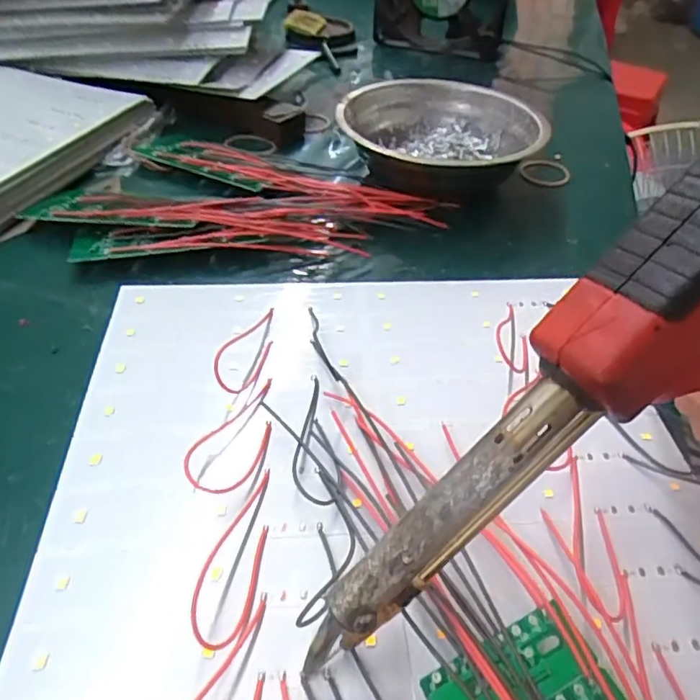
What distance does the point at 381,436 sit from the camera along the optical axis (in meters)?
0.222

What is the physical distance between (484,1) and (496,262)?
0.336 meters

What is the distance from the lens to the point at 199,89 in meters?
0.404

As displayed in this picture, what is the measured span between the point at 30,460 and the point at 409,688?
0.156 meters

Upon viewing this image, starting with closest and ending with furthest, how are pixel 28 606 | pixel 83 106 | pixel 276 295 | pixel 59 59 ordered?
pixel 28 606
pixel 276 295
pixel 83 106
pixel 59 59

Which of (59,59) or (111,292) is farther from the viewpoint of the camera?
(59,59)

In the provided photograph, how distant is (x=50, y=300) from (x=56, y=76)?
0.844ft

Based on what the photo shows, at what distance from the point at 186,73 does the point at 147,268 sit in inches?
8.03

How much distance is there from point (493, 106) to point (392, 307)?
0.623 ft

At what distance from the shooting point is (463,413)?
0.237 m

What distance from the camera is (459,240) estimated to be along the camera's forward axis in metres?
0.323

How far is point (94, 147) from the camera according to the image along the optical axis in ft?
1.226

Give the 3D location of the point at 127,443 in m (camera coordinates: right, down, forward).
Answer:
(-0.086, 0.036, 0.221)

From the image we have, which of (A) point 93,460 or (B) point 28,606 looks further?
(A) point 93,460

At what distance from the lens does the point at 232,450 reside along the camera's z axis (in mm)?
220

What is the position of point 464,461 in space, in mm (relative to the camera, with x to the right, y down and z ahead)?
(30, 29, 149)

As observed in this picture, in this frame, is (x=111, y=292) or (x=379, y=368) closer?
(x=379, y=368)

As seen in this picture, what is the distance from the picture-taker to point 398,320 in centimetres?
27.7

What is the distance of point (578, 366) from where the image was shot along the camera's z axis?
0.450 ft

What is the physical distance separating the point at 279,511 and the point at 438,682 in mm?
73

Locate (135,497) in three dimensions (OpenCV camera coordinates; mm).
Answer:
(-77, 53, 205)

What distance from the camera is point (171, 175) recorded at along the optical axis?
0.367 metres

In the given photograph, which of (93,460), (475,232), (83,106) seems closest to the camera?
(93,460)
